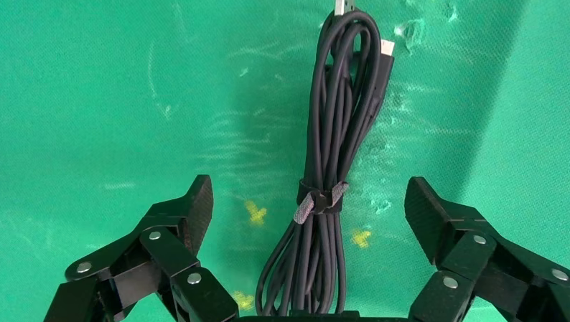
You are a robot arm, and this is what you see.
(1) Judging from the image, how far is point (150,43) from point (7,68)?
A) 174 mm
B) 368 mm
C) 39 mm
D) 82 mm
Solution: D) 82 mm
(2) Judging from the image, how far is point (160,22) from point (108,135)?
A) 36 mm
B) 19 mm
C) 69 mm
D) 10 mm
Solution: C) 69 mm
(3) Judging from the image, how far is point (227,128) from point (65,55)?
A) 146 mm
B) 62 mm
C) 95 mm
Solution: C) 95 mm
